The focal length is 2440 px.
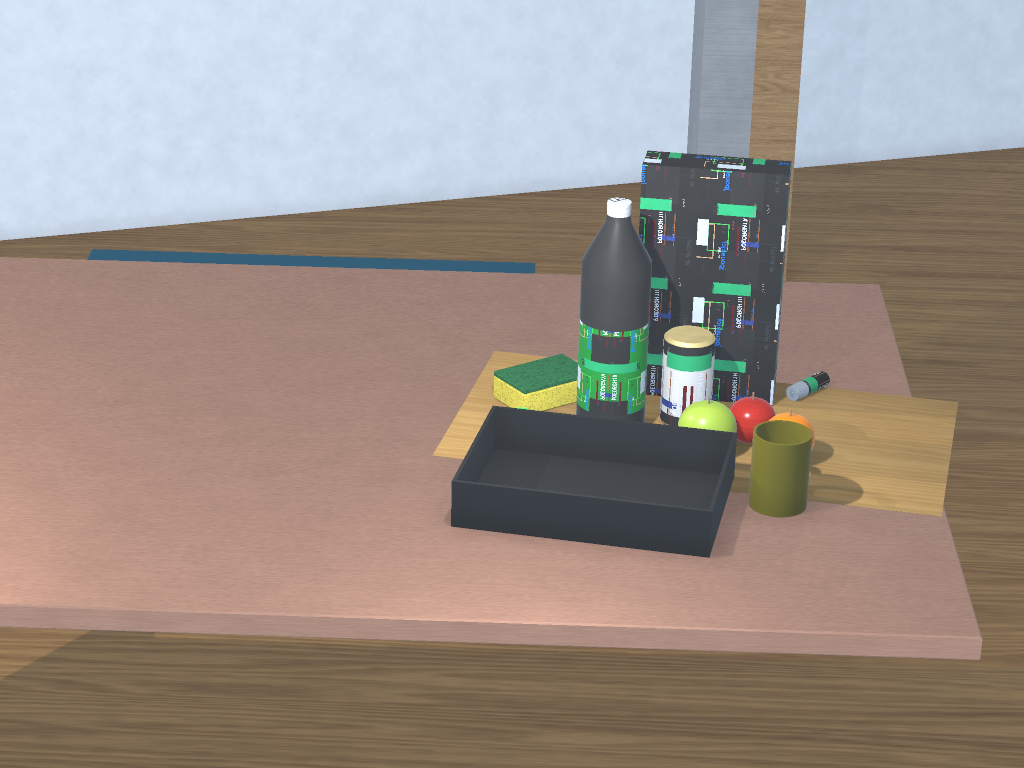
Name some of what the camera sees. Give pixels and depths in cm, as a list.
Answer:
- bin [595, 481]: 299.3 cm
- box [717, 262]: 314.6 cm

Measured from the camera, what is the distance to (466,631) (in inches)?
105.82

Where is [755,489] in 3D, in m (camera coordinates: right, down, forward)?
(0.292, 0.127, 2.927)

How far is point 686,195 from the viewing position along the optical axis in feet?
10.224

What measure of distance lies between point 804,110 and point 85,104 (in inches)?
75.34

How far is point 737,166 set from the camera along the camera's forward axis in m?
3.111

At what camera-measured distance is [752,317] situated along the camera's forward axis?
10.396 feet

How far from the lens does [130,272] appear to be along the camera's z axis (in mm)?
3598

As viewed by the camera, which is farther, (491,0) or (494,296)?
(491,0)

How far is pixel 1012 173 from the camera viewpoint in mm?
6557

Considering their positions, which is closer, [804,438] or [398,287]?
[804,438]

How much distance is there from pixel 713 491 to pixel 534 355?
46.4 centimetres

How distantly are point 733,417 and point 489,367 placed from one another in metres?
0.405

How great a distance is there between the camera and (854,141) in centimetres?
658.4

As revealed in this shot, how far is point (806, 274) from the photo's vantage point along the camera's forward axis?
5.848m

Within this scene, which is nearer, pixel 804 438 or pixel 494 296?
pixel 804 438

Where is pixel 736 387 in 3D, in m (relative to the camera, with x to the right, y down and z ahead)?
(0.296, 0.005, 3.212)

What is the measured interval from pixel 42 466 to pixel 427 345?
611 millimetres
